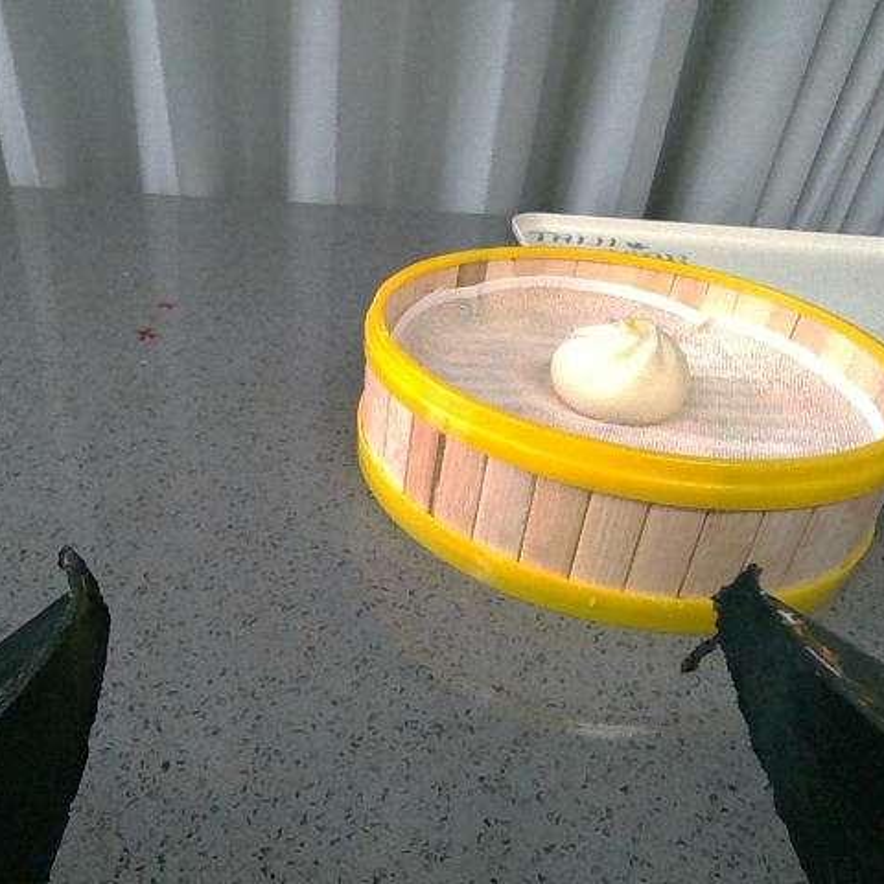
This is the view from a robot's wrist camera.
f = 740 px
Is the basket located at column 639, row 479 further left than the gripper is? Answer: No.
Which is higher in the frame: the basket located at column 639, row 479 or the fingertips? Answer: The basket located at column 639, row 479.
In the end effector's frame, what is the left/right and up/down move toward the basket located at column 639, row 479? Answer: Right 80 millimetres and down 46 millimetres.
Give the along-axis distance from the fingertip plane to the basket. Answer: 107 millimetres.
